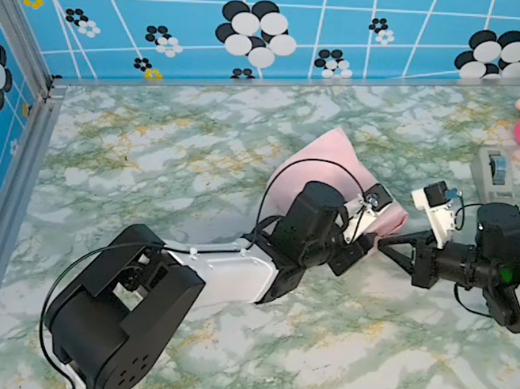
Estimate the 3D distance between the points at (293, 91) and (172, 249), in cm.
70.7
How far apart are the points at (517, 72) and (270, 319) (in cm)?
75.3
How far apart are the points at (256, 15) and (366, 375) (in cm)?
68.4
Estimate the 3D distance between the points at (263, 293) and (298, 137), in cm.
49.2
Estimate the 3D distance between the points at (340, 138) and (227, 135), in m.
0.26
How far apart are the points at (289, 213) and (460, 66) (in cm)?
67.7
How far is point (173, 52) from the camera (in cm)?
122.0
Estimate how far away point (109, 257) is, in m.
0.53
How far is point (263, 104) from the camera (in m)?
1.19
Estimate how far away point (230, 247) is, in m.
0.65
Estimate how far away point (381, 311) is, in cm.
91.5
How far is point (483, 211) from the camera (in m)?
0.80
